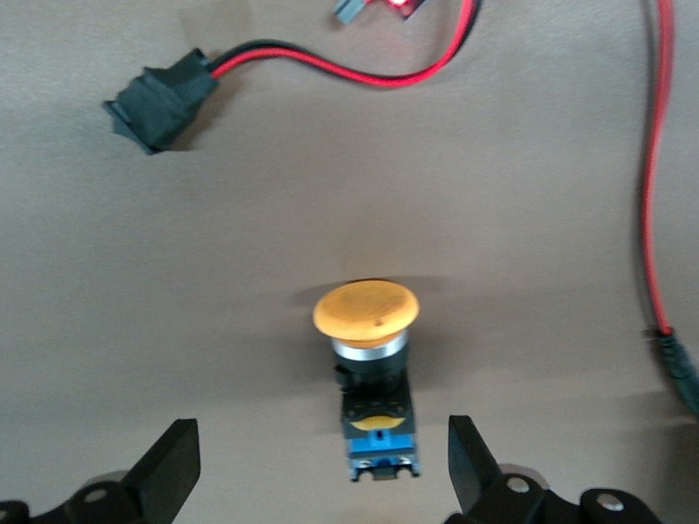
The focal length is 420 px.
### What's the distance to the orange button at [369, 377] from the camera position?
About 16.1 cm.

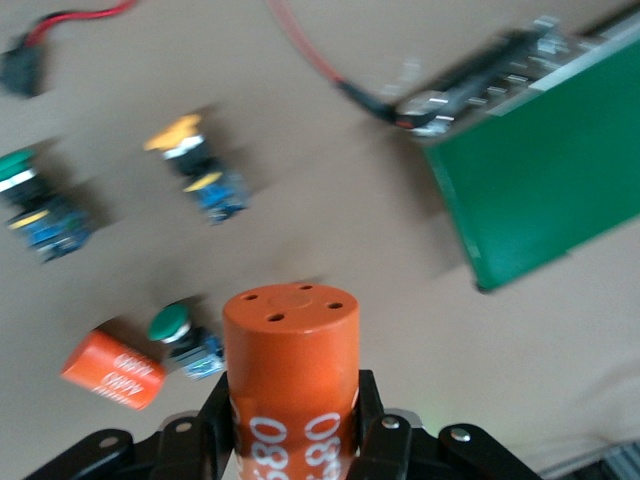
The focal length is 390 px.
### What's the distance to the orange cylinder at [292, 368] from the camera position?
About 11.5 cm.

